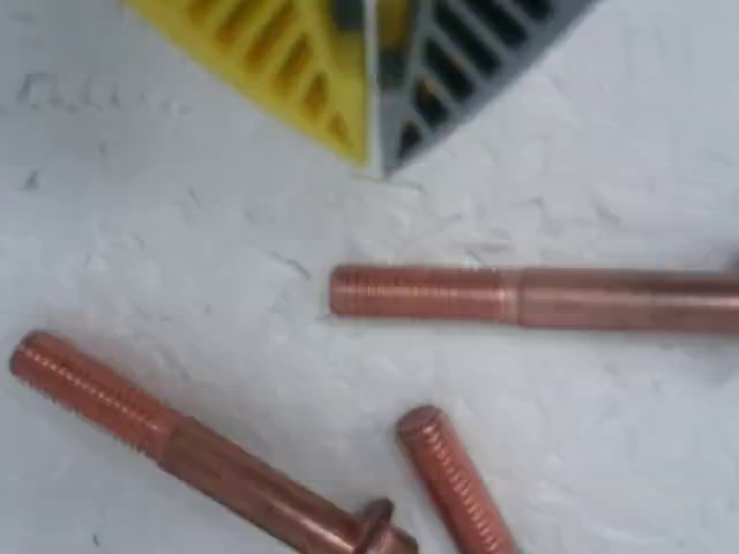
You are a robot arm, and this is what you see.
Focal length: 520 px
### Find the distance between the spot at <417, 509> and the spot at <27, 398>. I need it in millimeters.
120 millimeters

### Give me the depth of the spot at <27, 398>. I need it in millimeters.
I'd say 159 millimeters.

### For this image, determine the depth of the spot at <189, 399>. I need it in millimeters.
Roughly 152 millimeters.

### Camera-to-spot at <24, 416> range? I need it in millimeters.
It's 158 millimeters away.

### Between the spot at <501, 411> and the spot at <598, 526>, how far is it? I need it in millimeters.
roughly 39 millimeters

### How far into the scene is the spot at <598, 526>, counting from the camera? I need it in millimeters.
Close to 142 millimeters.

